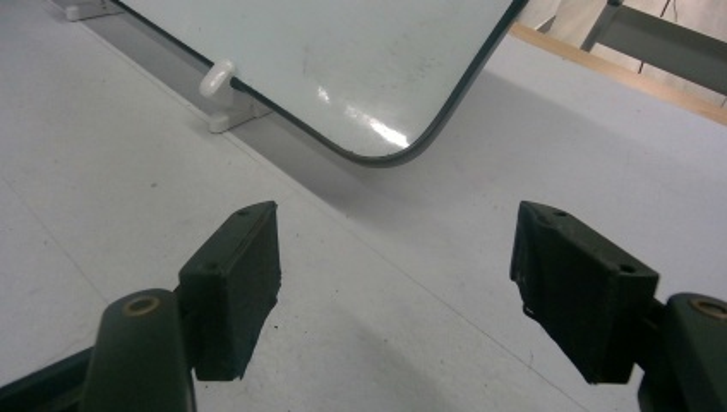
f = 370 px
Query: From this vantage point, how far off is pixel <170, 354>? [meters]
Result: 0.054 m
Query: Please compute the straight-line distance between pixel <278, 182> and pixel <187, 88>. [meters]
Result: 0.102 m
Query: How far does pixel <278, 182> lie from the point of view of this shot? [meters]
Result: 0.195 m
